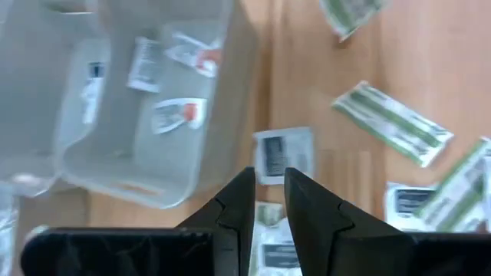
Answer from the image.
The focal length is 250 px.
- Tell me if the green-and-white bandage strip located at (418, 138) is wider than 3 inches.
- no
- Can you measure the dark printed label located at (275, 152) to the grey bin located at (136, 165) (inches)? Roughly is fine.
- about 6 inches
- Could you tell me whether the dark printed label located at (275, 152) would fit into a gap 0.32 inches wide?
- no
- Which of the dark printed label located at (275, 152) and the grey bin located at (136, 165) is the camera farther from?
- the grey bin
